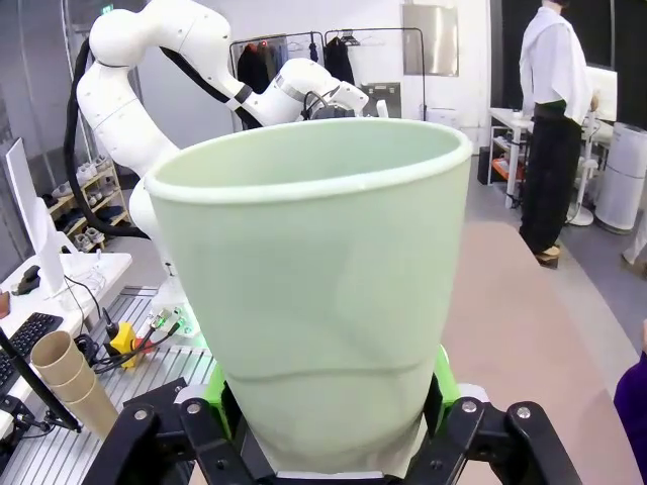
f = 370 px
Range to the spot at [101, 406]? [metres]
0.515 metres
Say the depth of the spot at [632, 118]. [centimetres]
325.2 centimetres
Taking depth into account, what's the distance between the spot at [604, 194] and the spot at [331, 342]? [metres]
3.189 metres
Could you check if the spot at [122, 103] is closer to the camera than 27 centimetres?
no
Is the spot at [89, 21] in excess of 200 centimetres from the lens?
yes
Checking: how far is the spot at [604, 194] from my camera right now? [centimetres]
232.8 centimetres
